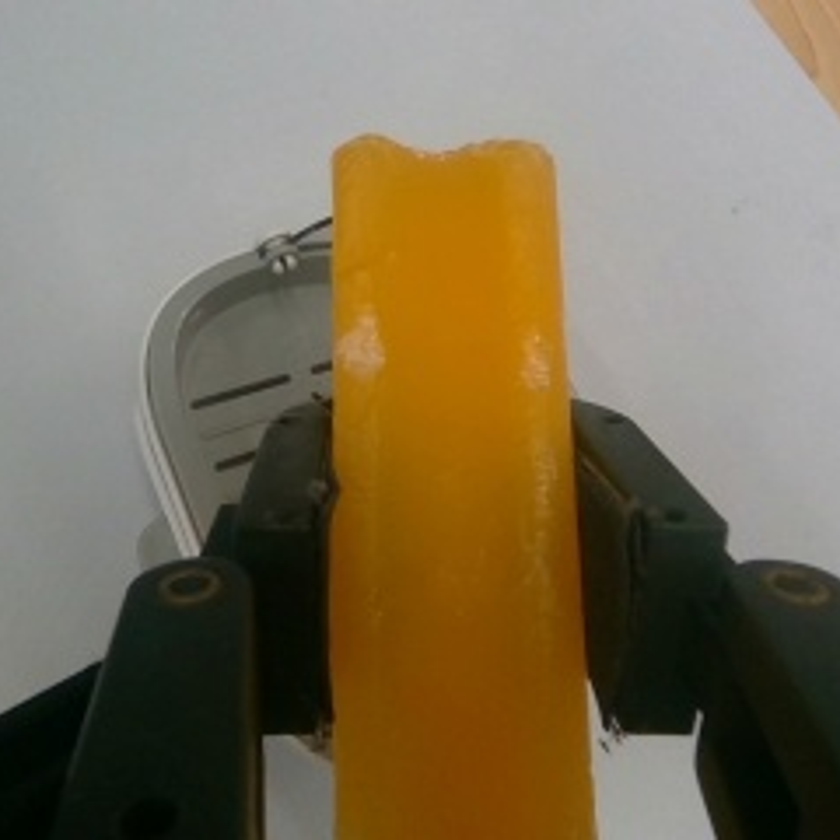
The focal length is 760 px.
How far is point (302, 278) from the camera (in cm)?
19.1
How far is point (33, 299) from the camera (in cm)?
23.0
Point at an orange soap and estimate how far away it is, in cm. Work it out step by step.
Pixel: (456, 600)
Opposite edges: (339, 494), (570, 483)
Apparent size = √((570 − 339)² + (494 − 483)²) = 231 px
Actual size ≈ 2.7 cm
Depth = focal length × actual size ÷ apparent size = 760 × 2.7 ÷ 231 = 8.9 cm
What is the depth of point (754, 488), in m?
0.22
